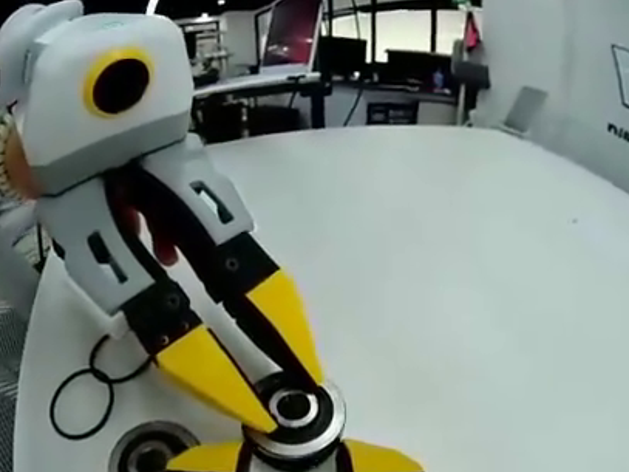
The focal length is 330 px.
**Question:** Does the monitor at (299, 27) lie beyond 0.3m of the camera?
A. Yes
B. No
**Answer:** A. Yes

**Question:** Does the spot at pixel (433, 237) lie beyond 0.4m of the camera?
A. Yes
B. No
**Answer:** B. No

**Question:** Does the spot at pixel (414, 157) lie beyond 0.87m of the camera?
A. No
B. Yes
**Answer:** A. No

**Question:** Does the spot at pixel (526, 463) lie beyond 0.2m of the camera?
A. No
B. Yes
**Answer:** A. No

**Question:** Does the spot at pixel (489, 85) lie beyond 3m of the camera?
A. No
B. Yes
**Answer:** A. No

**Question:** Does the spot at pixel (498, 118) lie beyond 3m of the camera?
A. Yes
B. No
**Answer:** B. No

